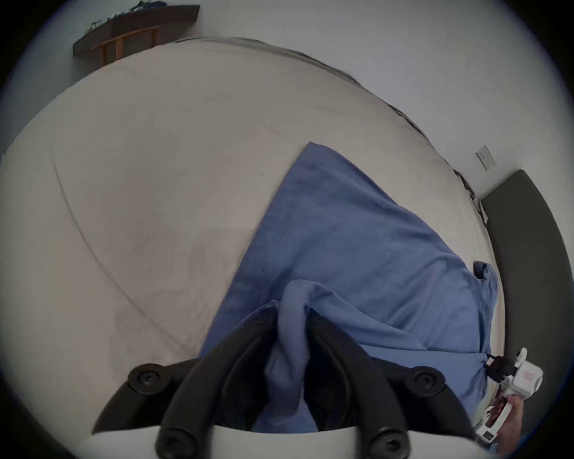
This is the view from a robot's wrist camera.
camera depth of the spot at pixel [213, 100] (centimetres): 20
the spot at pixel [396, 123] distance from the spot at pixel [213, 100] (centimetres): 61
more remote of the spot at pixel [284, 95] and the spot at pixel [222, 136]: spot at pixel [284, 95]
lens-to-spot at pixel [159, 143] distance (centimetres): 15
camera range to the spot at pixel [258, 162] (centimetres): 17
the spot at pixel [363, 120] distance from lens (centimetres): 34
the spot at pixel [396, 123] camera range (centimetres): 49
